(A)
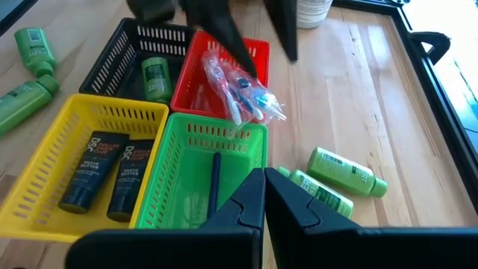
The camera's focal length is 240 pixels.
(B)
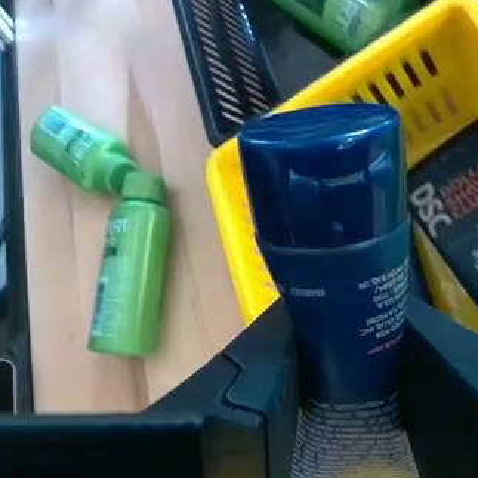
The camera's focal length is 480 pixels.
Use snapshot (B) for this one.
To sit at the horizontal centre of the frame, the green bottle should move right.
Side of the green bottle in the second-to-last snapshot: right.
